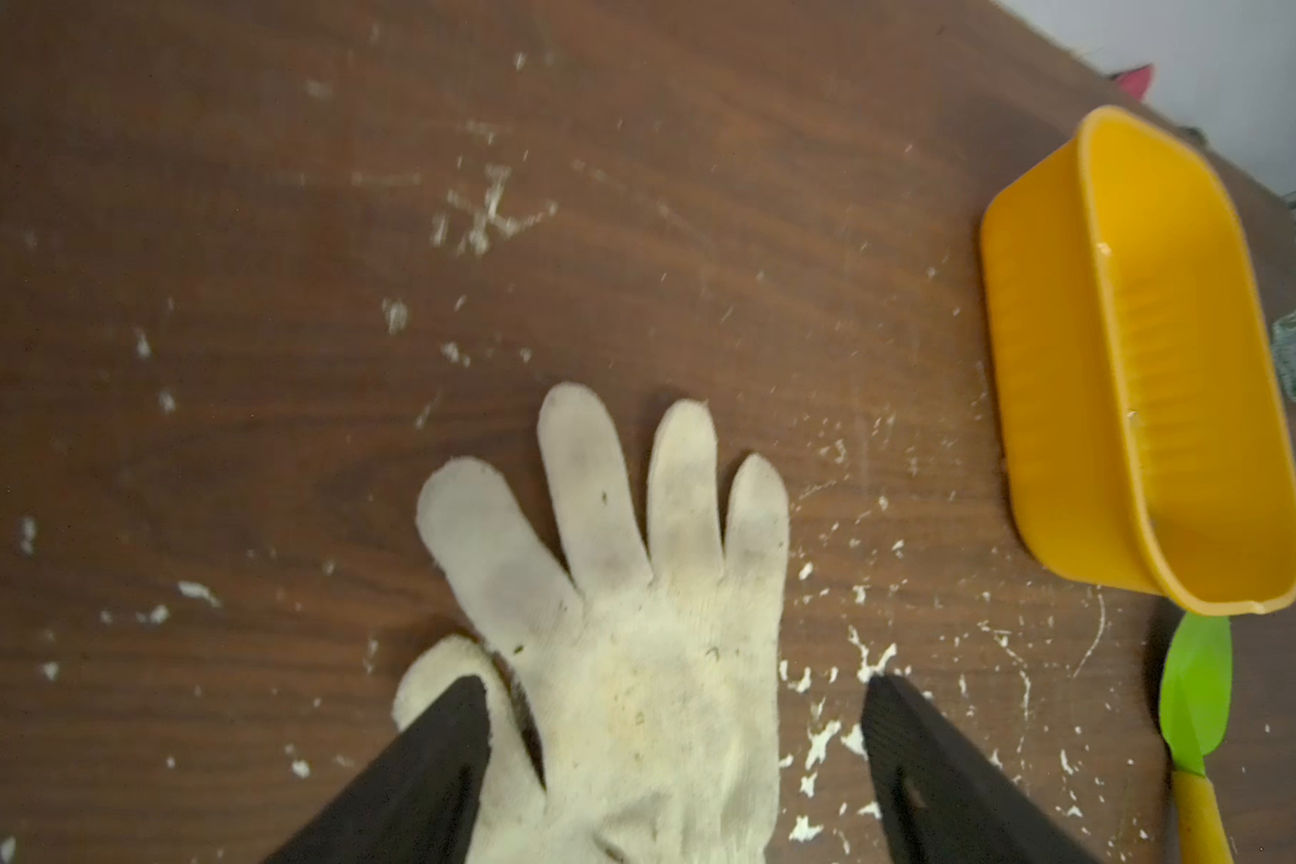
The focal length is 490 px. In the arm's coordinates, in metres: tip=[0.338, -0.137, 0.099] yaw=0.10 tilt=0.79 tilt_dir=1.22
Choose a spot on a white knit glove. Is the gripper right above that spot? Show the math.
White knit glove: pixel (649, 598)
Going straight down, the gripper lands at: (579, 635)
Error right in the image ≈ 0.024 m
Error up in the image ≈ 0.011 m
Image right, in the arm's axes = (cos(yaw), sin(yaw)) = (cos(0.10), sin(0.10)) = (0.995, 0.100)
Image up, in the arm's axes = (-sin(yaw), cos(yaw)) = (-0.100, 0.995)
Move = error right · image right + error up · image up = 0.024 · (0.995, 0.100) + 0.011 · (-0.100, 0.995) = (0.023, 0.013) m
Goal = tip + move = (0.338, -0.137) + (0.023, 0.013) = (0.361, -0.124) m
Distance to move = √(0.023² + 0.013²) = 0.026 m
Lined up (within 0.02 m)? 0.026 ≥ 0.02, so no
